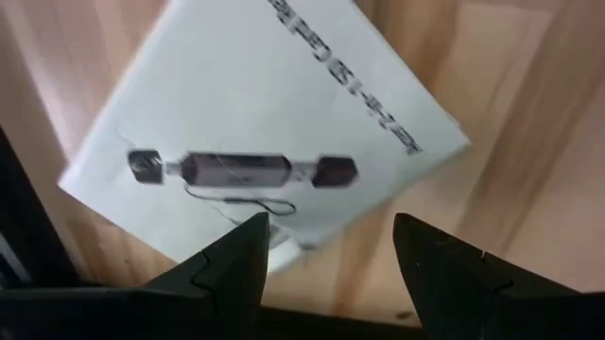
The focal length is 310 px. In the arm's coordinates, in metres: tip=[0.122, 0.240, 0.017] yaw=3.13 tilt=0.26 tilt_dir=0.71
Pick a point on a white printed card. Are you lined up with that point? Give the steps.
White printed card: pixel (274, 123)
Going straight down, the gripper lands at: (334, 222)
Error right in the picture ≈ -0.019 m
Error up in the picture ≈ 0.039 m
Picture right, in the arm's axes = (cos(yaw), sin(yaw)) = (cos(3.13), sin(3.13)) = (-1.000, 0.012)
Picture up, in the arm's axes = (-sin(yaw), cos(yaw)) = (-0.012, -1.000)
Move = error right * picture right + error up * picture up = -0.019 * (-1.000, 0.012) + 0.039 * (-0.012, -1.000) = (0.019, -0.039) m
Target = tip + move = (0.122, 0.240) + (0.019, -0.039) = (0.141, 0.201) m
Distance to move = sqrt(0.019^2 + (-0.039)^2) = 0.043 m
Lined up (within 0.02 m)? 0.043 >= 0.02, so no
